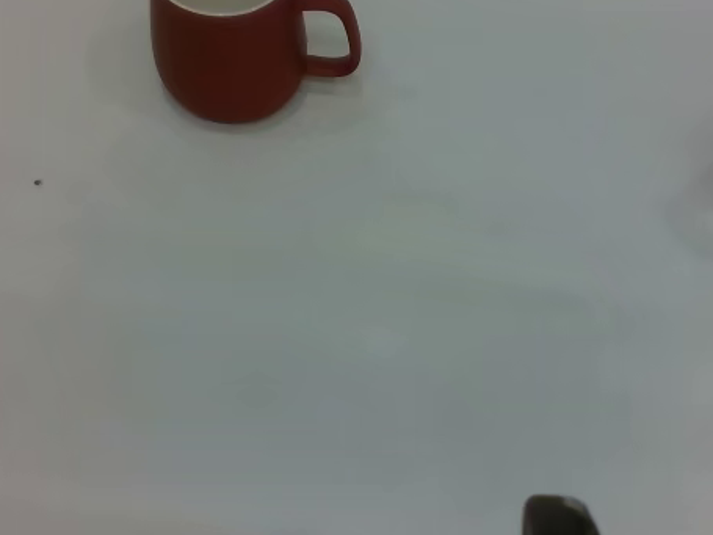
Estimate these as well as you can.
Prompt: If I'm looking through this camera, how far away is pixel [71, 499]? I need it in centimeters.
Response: I'd say 44.2 cm.

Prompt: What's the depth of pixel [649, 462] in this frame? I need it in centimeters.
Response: Pixel [649, 462] sits about 45.6 cm away.

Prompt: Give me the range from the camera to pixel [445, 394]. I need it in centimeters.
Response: It's about 47.3 cm away.

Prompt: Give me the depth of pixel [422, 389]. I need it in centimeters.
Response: Somewhere near 47.4 cm.

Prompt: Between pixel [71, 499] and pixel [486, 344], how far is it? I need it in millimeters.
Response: roughly 215 mm

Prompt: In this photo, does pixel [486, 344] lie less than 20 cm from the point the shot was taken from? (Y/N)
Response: N

